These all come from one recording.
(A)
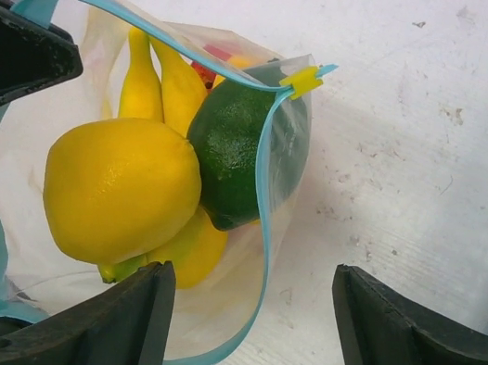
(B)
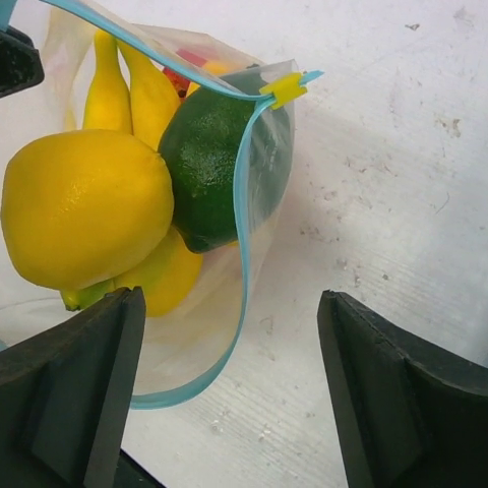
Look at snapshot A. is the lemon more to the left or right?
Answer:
left
